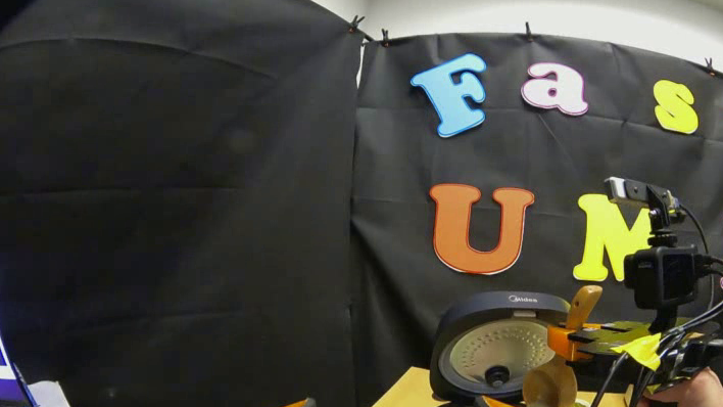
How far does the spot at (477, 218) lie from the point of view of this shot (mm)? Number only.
921
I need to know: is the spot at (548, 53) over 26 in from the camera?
yes
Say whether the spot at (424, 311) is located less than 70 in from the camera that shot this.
yes
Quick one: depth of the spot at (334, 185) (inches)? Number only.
39.1
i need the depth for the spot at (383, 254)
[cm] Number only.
99.3
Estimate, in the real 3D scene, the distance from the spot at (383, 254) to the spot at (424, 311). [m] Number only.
0.237
